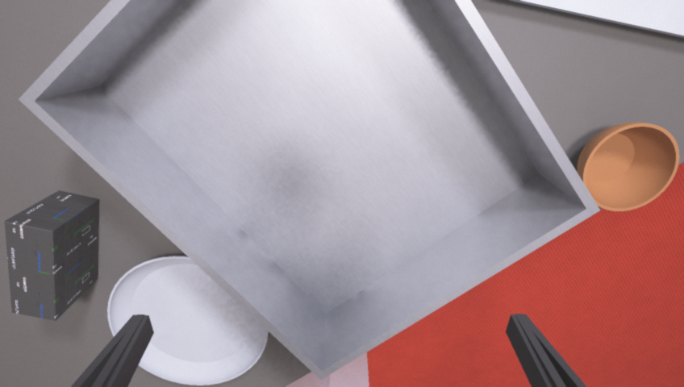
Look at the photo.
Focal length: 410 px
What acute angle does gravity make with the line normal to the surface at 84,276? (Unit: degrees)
about 90 deg

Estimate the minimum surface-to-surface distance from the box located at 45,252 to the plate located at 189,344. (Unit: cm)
about 2.5 centimeters

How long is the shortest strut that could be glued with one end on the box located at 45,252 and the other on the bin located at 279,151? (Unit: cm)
about 9.0 centimeters

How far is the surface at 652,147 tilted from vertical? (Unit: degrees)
about 27 deg

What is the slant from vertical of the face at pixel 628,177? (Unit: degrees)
about 35 deg

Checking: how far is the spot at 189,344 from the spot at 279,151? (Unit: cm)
about 27.8 centimeters

